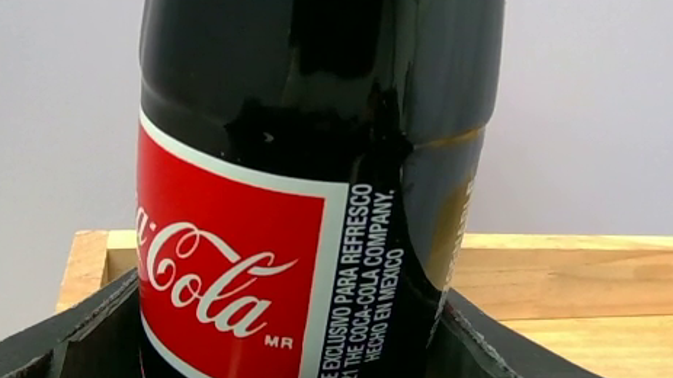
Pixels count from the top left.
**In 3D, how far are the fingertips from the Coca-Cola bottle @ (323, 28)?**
Distance is 0.088 meters.

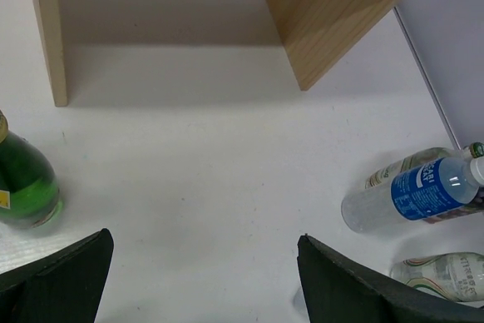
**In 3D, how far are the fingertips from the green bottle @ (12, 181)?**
Distance is 0.180 meters.

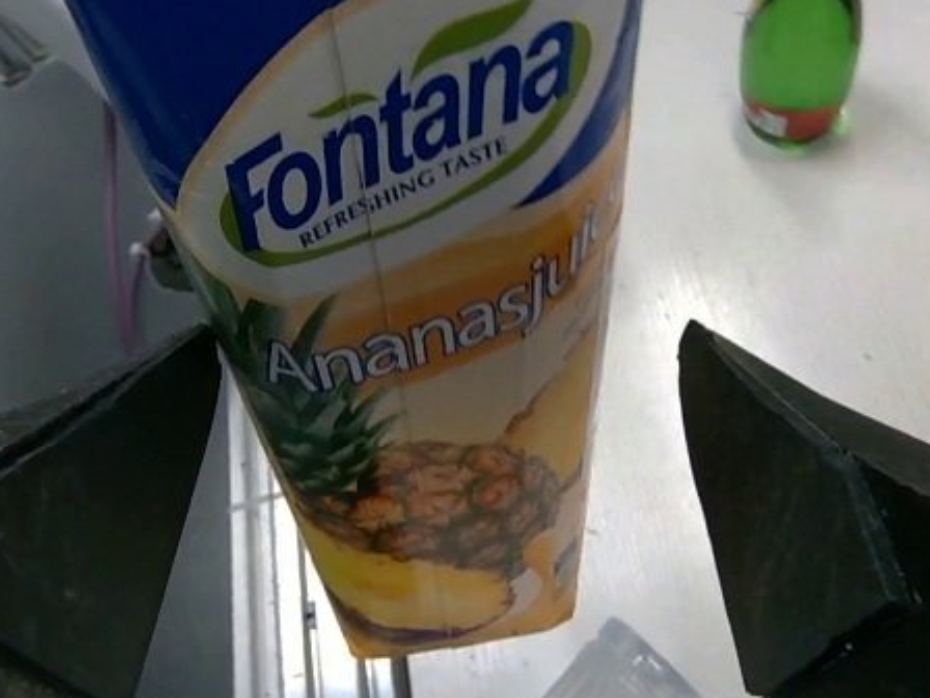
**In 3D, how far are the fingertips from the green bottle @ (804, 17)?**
Distance is 0.381 meters.

